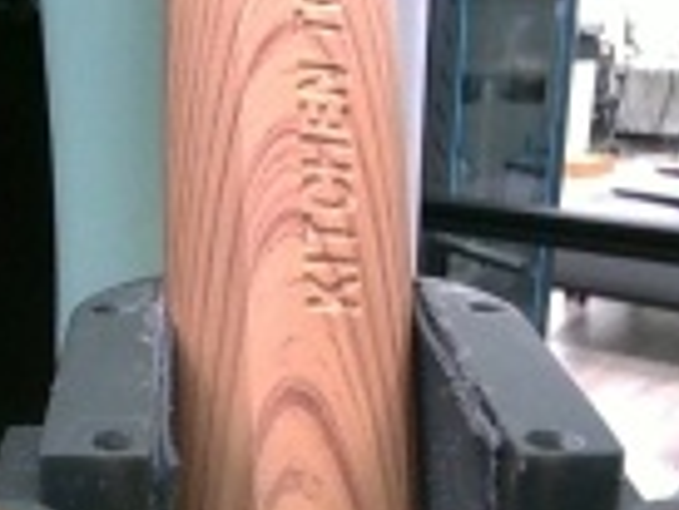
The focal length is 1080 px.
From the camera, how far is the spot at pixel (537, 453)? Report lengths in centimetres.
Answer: roughly 7.5 centimetres
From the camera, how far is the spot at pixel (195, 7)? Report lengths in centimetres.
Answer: roughly 10.5 centimetres
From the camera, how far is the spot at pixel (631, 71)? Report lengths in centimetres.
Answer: roughly 513.4 centimetres
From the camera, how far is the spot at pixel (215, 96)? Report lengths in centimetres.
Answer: roughly 10.0 centimetres
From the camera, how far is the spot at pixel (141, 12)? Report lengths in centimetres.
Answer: roughly 16.4 centimetres
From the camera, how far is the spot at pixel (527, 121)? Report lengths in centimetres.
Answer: roughly 195.1 centimetres
